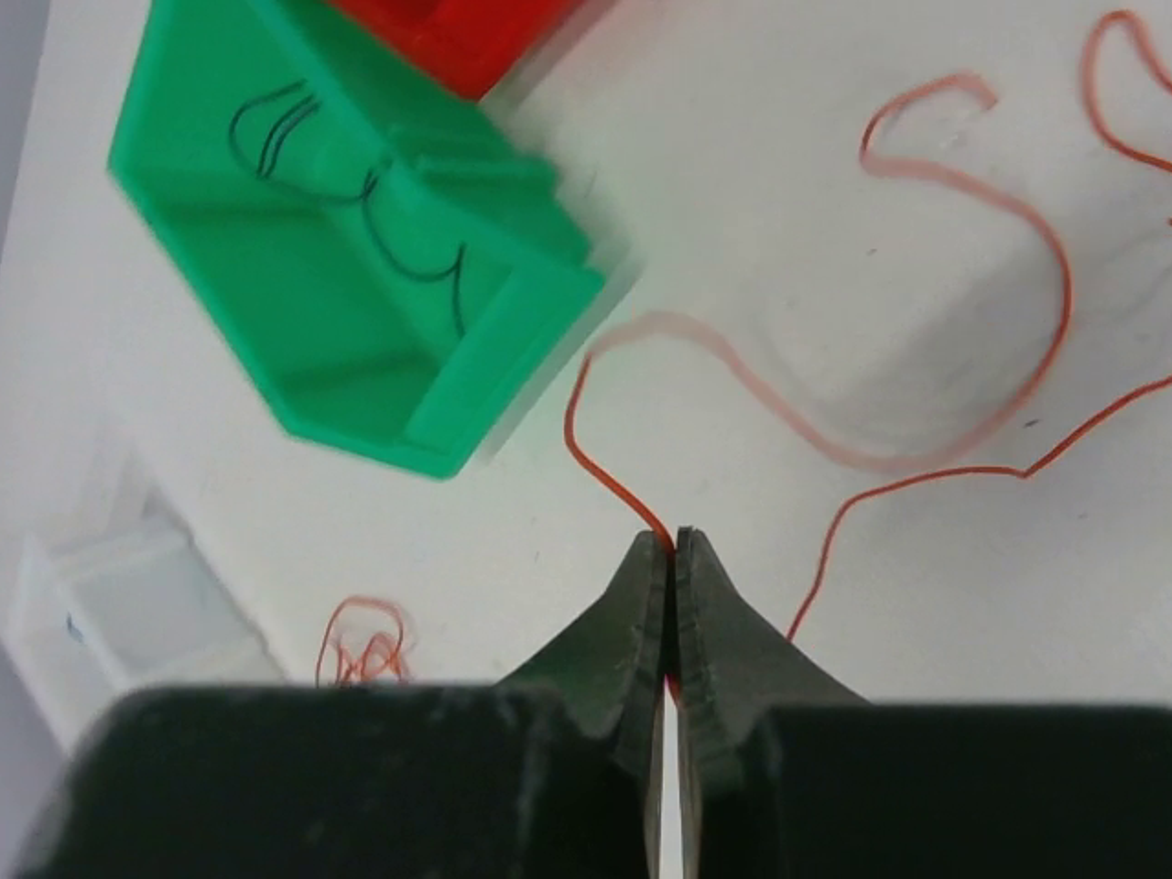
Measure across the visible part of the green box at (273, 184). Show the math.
Actual size ≈ 18.4 cm
Endpoints: (134, 74), (524, 381)
Size in the image = √((524 − 134)² + (381 − 74)²) = 496 px
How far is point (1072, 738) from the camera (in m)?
0.032
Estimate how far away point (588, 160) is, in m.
0.294
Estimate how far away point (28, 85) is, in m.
0.499
